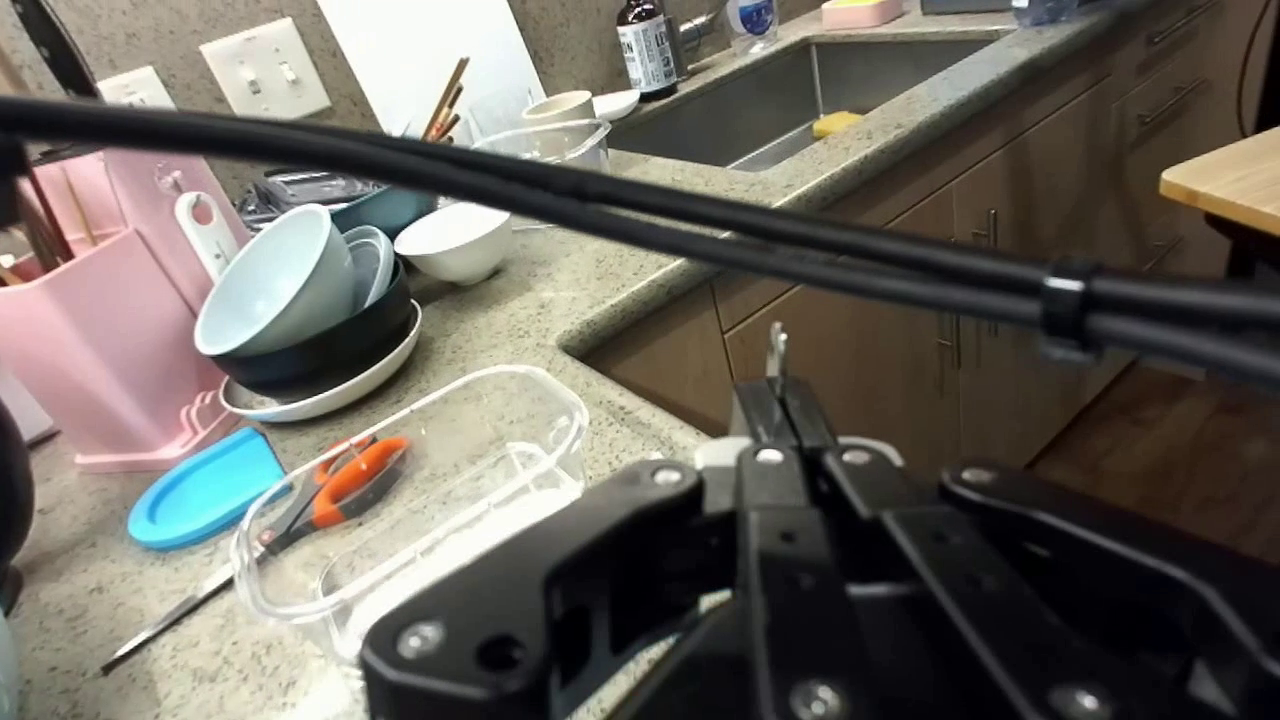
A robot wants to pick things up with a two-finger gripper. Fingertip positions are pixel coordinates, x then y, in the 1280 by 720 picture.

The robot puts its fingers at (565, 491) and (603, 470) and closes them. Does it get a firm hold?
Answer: No

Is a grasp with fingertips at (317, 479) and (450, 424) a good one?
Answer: No

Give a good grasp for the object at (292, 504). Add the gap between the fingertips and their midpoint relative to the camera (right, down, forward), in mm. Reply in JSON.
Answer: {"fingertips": [[219, 618], [315, 546]], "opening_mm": 57, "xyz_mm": [-206, 121, 402]}

